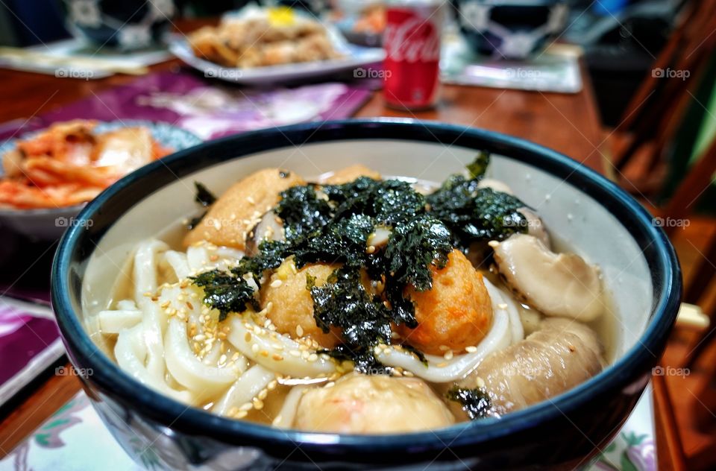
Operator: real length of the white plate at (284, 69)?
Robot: Roughly 24.3 cm.
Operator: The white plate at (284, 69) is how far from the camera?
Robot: Somewhere near 75.1 cm.
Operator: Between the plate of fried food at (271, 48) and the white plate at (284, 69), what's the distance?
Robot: ~7.9 cm
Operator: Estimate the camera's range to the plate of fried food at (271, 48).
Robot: 81.4 cm.
